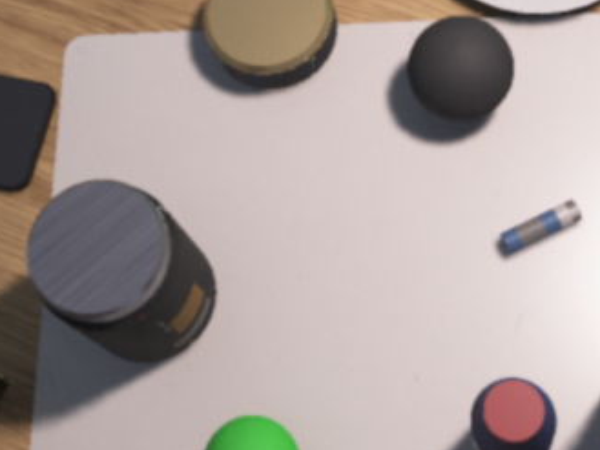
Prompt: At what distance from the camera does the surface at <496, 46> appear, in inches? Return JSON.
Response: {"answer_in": 30.2}

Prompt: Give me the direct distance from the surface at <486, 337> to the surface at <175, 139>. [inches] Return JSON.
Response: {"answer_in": 9.4}

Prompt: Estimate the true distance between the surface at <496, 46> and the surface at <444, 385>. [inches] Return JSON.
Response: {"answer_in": 8.1}

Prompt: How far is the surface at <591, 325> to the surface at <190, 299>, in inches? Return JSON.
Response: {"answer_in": 9.4}

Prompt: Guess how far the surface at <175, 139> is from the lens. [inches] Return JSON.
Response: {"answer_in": 33.2}

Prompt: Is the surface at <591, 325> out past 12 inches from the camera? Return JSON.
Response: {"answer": true}

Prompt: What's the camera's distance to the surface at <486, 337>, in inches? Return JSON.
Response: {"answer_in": 30.6}

